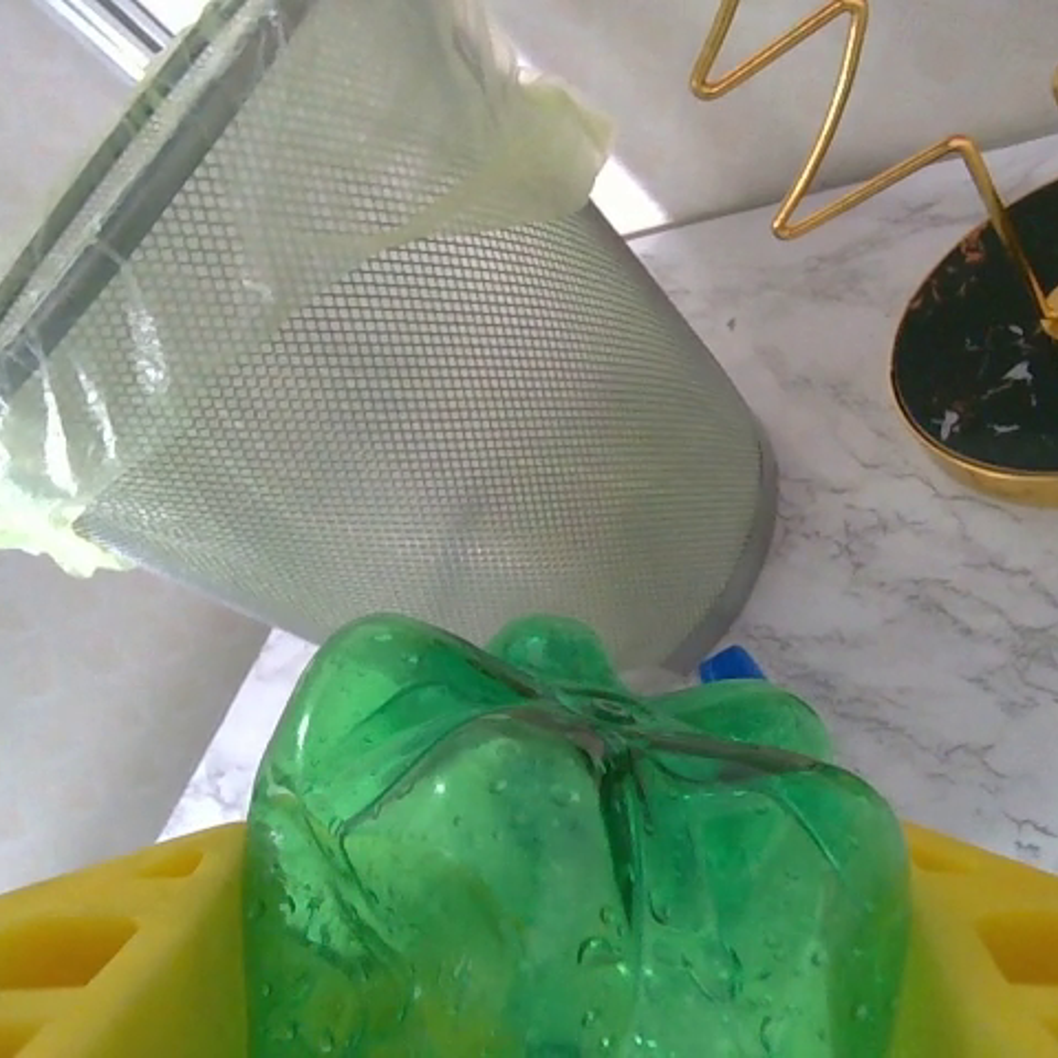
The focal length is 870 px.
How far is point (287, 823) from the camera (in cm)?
7.7
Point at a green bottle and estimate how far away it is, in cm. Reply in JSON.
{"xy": [521, 858], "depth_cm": 7.0}
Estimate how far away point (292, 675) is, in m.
0.619
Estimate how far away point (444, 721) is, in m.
0.080
